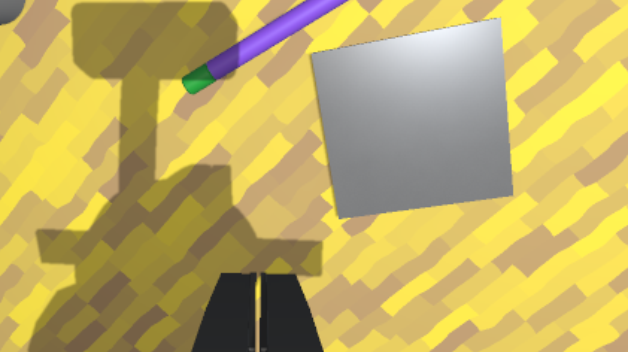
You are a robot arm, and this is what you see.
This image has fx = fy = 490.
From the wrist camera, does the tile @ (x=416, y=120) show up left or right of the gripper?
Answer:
Right.
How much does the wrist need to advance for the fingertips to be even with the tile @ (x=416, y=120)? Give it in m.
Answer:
0.12 meters.
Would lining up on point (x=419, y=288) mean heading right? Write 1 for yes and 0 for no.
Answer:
1
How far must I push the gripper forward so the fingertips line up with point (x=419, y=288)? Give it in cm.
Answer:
10 centimeters.
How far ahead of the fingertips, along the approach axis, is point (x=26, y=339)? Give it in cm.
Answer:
12 centimeters.
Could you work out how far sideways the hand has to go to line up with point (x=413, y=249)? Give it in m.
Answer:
Right: 0.08 meters.
